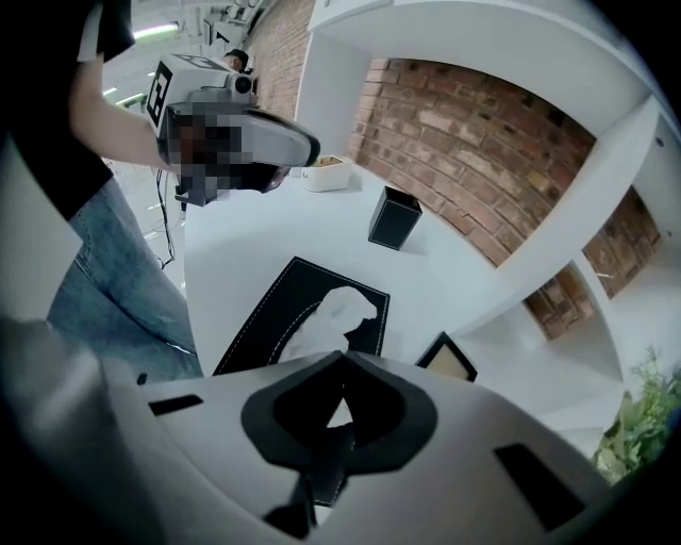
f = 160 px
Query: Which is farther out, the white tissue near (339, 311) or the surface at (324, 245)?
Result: The surface at (324, 245).
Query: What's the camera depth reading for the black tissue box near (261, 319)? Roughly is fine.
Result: 13 centimeters.
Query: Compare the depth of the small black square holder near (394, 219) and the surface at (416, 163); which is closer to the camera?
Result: The small black square holder near (394, 219).
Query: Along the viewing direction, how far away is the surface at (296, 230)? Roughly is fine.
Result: 37 centimeters.
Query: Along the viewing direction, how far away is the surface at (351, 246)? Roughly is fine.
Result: 37 centimeters.
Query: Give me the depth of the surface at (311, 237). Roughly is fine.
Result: 37 centimeters.
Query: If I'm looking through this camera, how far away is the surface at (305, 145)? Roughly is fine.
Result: 9 centimeters.
